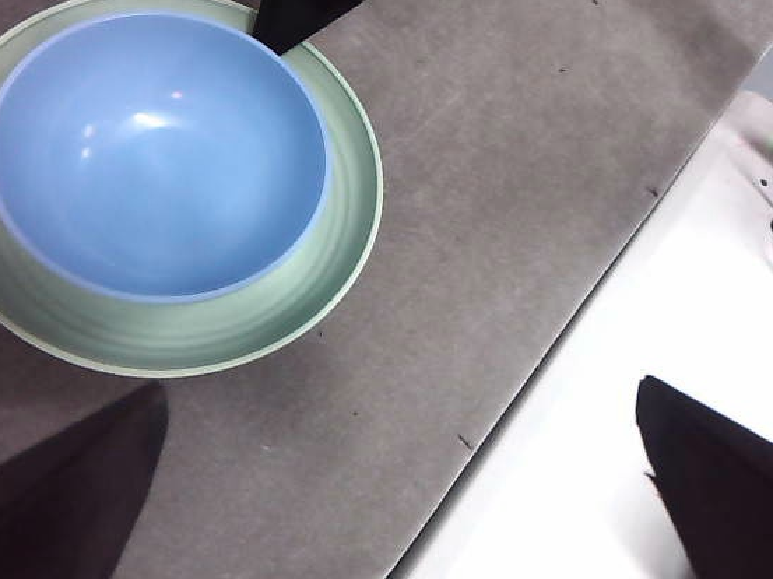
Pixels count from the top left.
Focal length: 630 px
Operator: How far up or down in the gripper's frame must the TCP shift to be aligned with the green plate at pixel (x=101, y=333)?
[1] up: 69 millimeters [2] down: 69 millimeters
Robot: [2] down: 69 millimeters
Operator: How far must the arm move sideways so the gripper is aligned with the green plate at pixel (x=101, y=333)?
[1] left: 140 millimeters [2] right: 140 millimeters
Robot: [1] left: 140 millimeters
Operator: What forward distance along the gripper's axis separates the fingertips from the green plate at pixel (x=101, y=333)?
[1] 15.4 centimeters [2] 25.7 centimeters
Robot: [1] 15.4 centimeters
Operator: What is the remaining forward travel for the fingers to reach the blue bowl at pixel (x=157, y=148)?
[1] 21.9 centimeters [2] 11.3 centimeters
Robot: [1] 21.9 centimeters
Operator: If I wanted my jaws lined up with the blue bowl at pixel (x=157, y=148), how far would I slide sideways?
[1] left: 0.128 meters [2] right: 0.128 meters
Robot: [1] left: 0.128 meters
